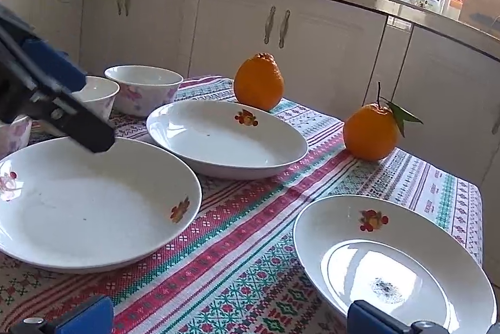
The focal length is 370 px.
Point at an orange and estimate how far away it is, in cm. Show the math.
Location: (258, 86)
Edges: (236, 73), (284, 87)
Apparent size = √((284 − 236)² + (87 − 73)²) = 50 px
Physical size ≈ 7.8 cm
Depth = focal length × physical size ÷ apparent size = 370 × 7.8 ÷ 50 = 57.7 cm
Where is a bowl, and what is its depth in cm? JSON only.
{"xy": [147, 88], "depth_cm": 42.3}
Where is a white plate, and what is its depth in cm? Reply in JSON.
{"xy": [359, 247], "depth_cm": 30.9}
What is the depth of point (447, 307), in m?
0.255
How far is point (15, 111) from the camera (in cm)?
11.8
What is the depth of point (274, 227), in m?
0.321
